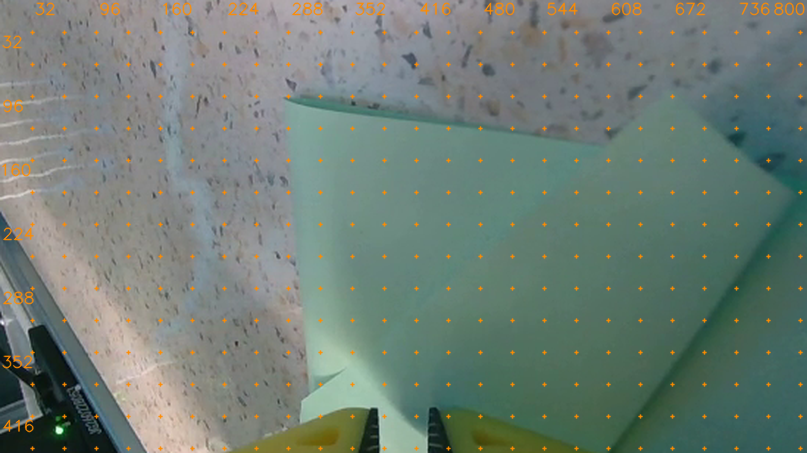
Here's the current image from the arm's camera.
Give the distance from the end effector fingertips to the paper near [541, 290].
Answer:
About 1.4 in
